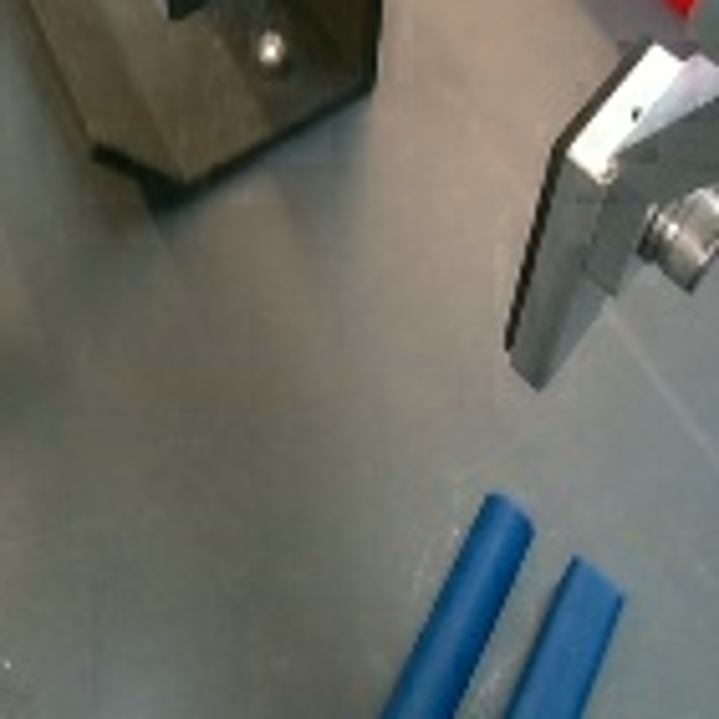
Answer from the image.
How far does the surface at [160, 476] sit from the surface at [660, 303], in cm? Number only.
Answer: 16.2
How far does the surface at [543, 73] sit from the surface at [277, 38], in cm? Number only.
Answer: 10.0
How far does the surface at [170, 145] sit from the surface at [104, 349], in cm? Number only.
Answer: 5.8
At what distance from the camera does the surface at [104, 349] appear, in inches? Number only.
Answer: 9.5
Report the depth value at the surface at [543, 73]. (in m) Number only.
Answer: 0.298
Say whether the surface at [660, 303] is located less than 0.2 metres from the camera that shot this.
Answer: no
